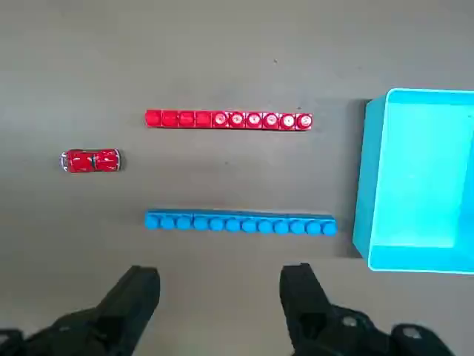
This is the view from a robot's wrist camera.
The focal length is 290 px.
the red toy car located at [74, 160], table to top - 4 cm
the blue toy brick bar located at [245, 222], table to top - 5 cm
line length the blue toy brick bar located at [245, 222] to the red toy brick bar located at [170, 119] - 24 cm
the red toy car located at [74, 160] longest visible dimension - 12 cm
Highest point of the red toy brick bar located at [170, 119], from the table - 5 cm
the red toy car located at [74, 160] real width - 4 cm
